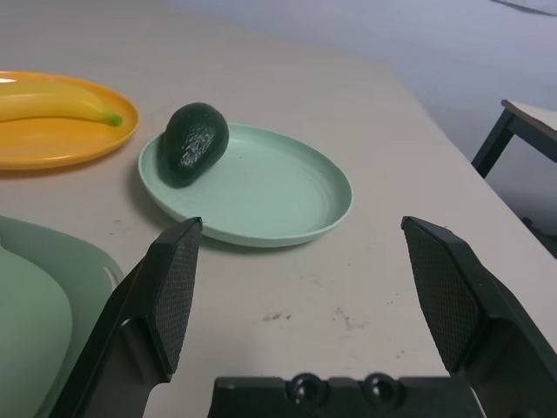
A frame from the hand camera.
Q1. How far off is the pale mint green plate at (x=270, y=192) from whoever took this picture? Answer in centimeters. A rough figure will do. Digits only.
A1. 32

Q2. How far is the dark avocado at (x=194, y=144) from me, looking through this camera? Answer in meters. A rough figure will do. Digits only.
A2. 0.28

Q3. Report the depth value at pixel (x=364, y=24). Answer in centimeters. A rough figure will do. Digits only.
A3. 92

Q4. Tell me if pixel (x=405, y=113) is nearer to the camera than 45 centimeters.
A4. No

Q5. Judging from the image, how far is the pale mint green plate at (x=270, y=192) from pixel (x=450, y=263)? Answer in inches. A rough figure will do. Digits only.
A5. 9

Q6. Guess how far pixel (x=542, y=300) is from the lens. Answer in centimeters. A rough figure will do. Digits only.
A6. 28

